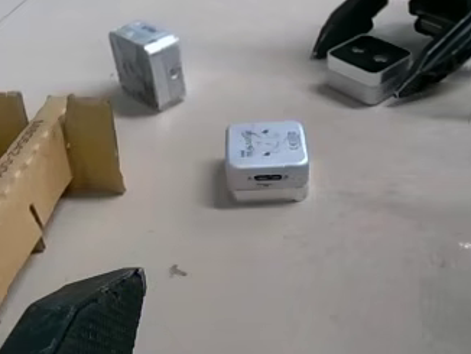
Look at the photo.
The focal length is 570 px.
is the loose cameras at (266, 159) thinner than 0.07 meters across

yes

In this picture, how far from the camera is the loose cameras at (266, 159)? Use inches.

around 10.5 inches

